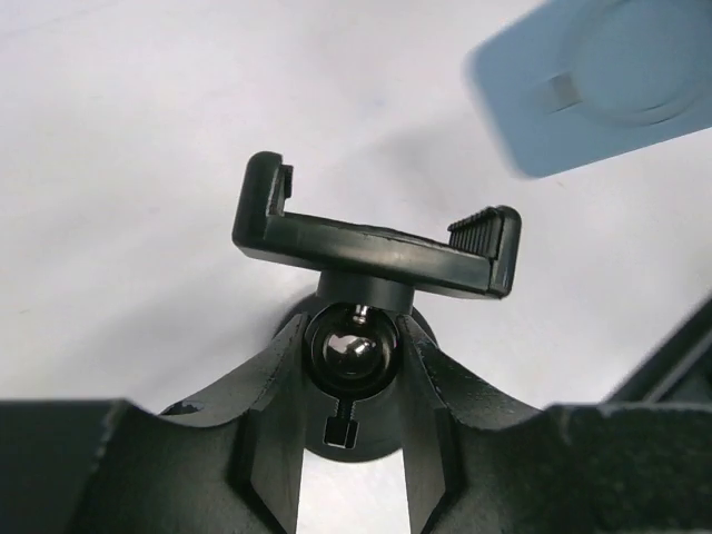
Could you estimate how far the spot at pixel column 668, row 249 is from the camera? 39.4 centimeters.
What's the range from the camera to the spot at pixel column 462, row 33? 37.0 centimeters.
Estimate the distance from the camera to the spot at pixel column 190, row 403. 7.7 centimeters.
Between the spot at pixel column 300, row 36 and the spot at pixel column 322, row 457, what's closest to the camera? The spot at pixel column 322, row 457.
